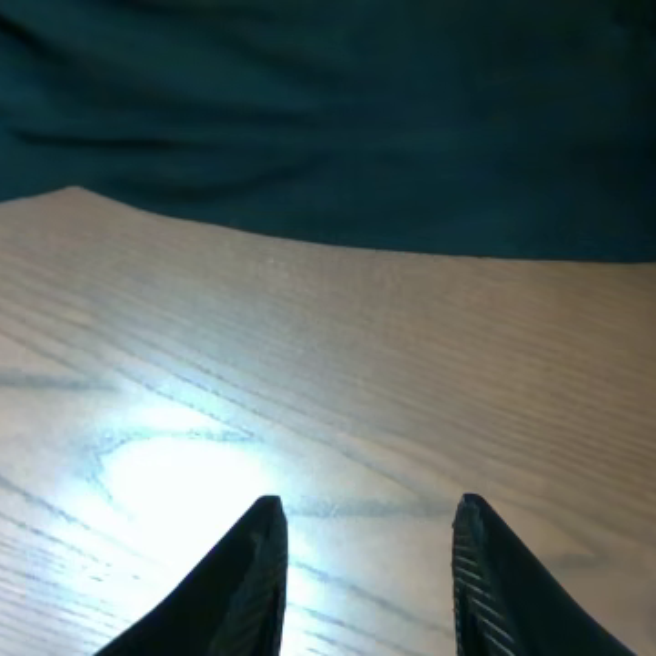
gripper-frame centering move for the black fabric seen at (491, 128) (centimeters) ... right by 6.1; up by 3.7
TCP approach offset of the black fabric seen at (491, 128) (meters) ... 0.250
